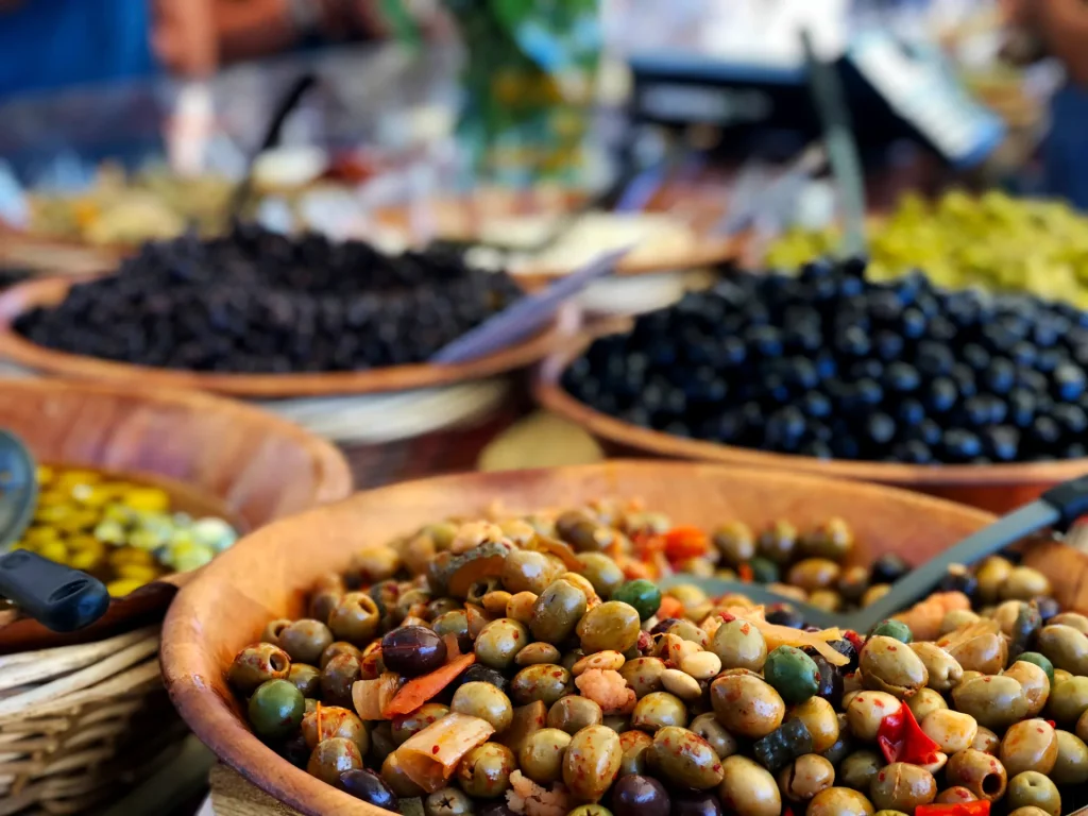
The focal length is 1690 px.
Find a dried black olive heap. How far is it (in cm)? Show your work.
Pixel: (272, 304)
Edges: (19, 317), (515, 295)
Size in the image = √((515 - 19)² + (317 - 295)²) = 496 px
Physical size ≈ 29.3 cm
Distance from the camera = focal length · physical size / size in the image = 1690 · 29.3 / 496 = 99.8 cm
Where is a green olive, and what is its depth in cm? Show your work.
Pixel: (746, 706)
Edges: (711, 686), (781, 723)
Size in the image = √((781 - 711)² + (723 - 686)²) = 79 px
Physical size ≈ 2.4 cm
Distance from the camera = focal length · physical size / size in the image = 1690 · 2.4 / 79 = 51.3 cm
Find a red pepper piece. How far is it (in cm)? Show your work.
Pixel: (905, 738)
Edges: (881, 720), (935, 761)
Size in the image = √((935 - 881)² + (761 - 720)²) = 68 px
Physical size ≈ 2.0 cm
Distance from the camera = focal length · physical size / size in the image = 1690 · 2.0 / 68 = 49.7 cm
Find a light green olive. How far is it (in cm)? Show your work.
Pixel: (592, 763)
Edges: (580, 800), (602, 726)
Size in the image = √((602 - 580)² + (800 - 726)²) = 77 px
Physical size ≈ 2.2 cm
Distance from the camera = focal length · physical size / size in the image = 1690 · 2.2 / 77 = 48.3 cm
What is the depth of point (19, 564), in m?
0.55
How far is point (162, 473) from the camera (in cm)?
79.5
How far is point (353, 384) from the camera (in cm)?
88.5
